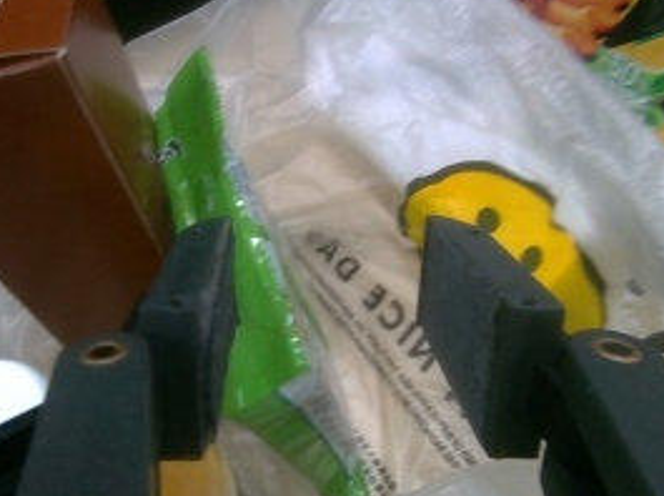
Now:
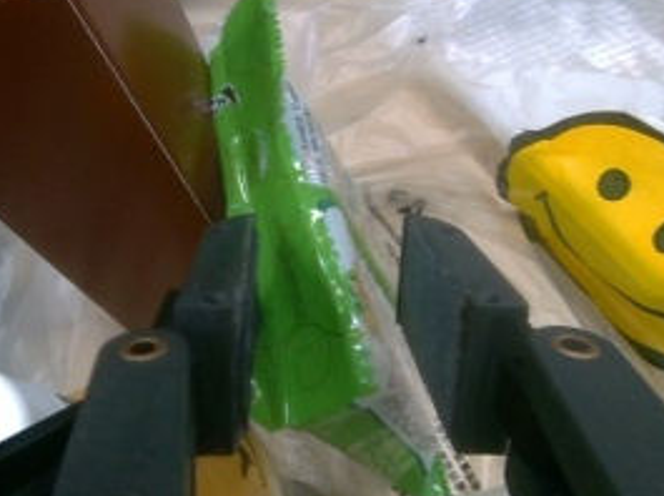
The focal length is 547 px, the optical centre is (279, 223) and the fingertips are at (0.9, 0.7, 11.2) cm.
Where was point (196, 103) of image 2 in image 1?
[147, 154]
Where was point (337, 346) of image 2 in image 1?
[274, 348]
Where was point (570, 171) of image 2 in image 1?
[454, 210]
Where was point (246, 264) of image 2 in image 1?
[219, 266]
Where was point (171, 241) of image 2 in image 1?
[113, 282]
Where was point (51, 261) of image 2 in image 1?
[12, 291]
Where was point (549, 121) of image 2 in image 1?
[434, 169]
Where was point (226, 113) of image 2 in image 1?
[173, 163]
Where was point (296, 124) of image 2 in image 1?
[233, 172]
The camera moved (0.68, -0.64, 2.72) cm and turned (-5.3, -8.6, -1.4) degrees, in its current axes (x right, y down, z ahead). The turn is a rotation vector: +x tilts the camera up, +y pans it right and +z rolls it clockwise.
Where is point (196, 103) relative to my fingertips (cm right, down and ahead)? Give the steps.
In image 1: (147, 154)
Lens distortion: small
With the camera's turn undone = (147, 154) rotated by (5.3, 8.6, 1.4) degrees = (232, 102)
Disparity in x = 232 − 196 = 36 px
Pixels from centre = 232 − 279 = -47 px
Depth = (focal length × move right − pixels from centre × move ahead) / disparity = (547 × 0.68 − (-47) × 2.72) / 36 = (371.96 − (-127.84)) / 36 = 499.8 / 36 = 13.9 cm
Right of the camera = (x − centre x) × depth / focal length = (196 − 279) × 13.9 / 547 = -2.1 cm
Down from the camera = (y − centre y) × depth / focal length = (103 − 223) × 13.9 / 547 = -3.0 cm
Offset = (right, down, depth) − fingertips = (-2.1, -3.0, 13.9) − (0.9, 0.7, 11.2) = (-3.0, -3.7, 2.7) cm
Between the fingers? no
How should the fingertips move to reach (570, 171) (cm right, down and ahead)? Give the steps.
In image 1: (454, 210)
Lens distortion: small
With the camera's turn undone = (454, 210) rotated by (5.3, 8.6, 1.4) degrees = (552, 162)
Disparity in x = 552 − 570 = -18 px
Pixels from centre = 552 − 279 = 273 px
Depth = (focal length × move right − pixels from centre × move ahead) / disparity = (547 × 0.68 − 273 × 2.72) / (-18) = (371.96 − 742.56) / (-18) = -370.6 / (-18) = 20.6 cm
Right of the camera = (x − centre x) × depth / focal length = (570 − 279) × 20.6 / 547 = 11.0 cm
Down from the camera = (y − centre y) × depth / focal length = (171 − 223) × 20.6 / 547 = -2.0 cm
Offset = (right, down, depth) − fingertips = (11.0, -2.0, 20.6) − (0.9, 0.7, 11.2) = (10.1, -2.7, 9.4) cm
Between the fingers? no
